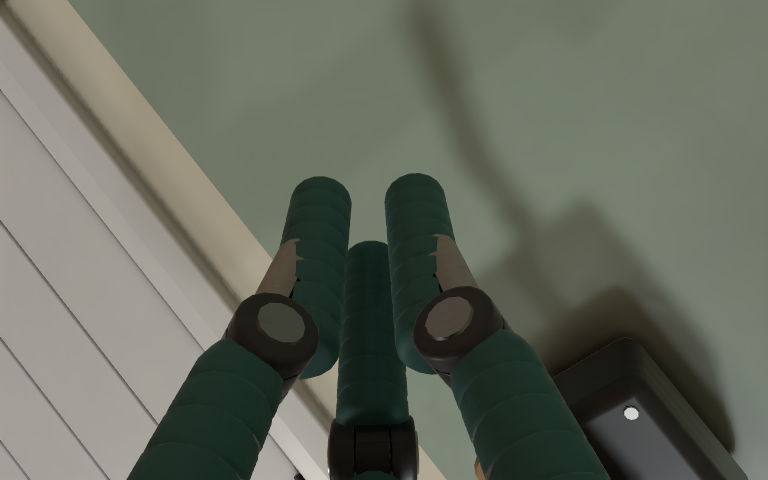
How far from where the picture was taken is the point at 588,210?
0.364 meters

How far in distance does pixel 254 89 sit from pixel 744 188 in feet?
1.057

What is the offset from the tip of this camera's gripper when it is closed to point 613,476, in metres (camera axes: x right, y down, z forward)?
(0.128, 0.127, 0.187)

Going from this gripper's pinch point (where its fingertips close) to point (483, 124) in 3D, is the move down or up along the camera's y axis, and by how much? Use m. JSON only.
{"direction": "up", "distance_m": 0.076}

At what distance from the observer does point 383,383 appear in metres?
0.109

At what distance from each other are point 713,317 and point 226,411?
356 mm

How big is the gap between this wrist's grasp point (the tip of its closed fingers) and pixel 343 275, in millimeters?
20

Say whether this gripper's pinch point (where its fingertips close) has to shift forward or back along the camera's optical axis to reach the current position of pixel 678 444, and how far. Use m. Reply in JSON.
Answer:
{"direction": "forward", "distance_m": 0.172}

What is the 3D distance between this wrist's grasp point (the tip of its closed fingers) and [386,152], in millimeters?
276

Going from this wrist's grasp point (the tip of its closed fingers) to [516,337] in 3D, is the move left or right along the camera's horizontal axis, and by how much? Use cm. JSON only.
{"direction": "right", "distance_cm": 2.3}

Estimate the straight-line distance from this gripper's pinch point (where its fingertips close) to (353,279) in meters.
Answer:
0.008

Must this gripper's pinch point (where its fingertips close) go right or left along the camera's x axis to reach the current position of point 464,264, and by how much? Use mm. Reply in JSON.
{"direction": "right", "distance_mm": 18}

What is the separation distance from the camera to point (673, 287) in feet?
1.175

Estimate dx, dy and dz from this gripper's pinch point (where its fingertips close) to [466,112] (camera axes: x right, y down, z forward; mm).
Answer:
(56, -84, 245)

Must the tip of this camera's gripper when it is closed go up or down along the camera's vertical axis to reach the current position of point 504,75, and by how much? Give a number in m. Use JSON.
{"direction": "up", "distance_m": 0.104}

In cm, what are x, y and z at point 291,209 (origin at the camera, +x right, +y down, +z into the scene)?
(-2.0, -0.6, 12.3)

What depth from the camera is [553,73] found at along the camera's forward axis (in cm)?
35.3

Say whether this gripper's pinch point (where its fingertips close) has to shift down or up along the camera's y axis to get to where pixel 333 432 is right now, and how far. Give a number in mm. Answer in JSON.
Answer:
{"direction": "down", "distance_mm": 34}

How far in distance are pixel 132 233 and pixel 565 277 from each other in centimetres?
33.5

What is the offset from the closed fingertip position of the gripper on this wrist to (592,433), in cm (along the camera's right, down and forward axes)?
(11.6, 10.3, 18.5)
